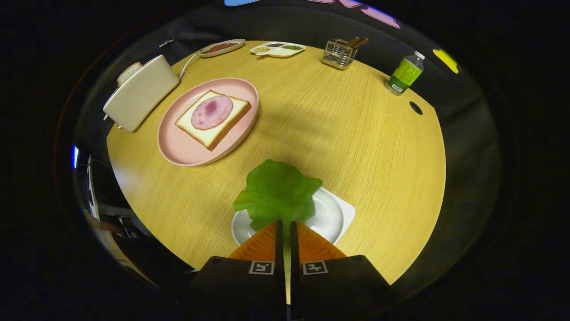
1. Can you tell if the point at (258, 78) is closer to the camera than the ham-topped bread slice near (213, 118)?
No.
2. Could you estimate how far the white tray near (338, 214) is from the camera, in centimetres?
18.7 cm.
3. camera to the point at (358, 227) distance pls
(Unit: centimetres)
18.9 cm.
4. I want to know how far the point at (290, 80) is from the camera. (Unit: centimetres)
27.6 cm.
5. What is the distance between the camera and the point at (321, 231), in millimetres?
187 mm.
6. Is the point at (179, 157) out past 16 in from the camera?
No.
